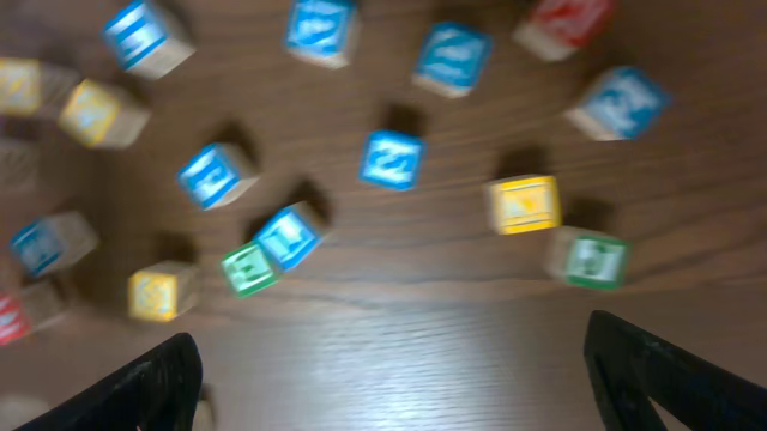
I need to line up with the yellow cube @ (523, 196). How far sideways? Tell me briefly.

Approximately 8.2 cm right.

How far forward must the end effector still travel before its fingertips draw level with the yellow cube @ (523, 196)? Tell me briefly.

Roughly 13.6 cm ahead of the tips.

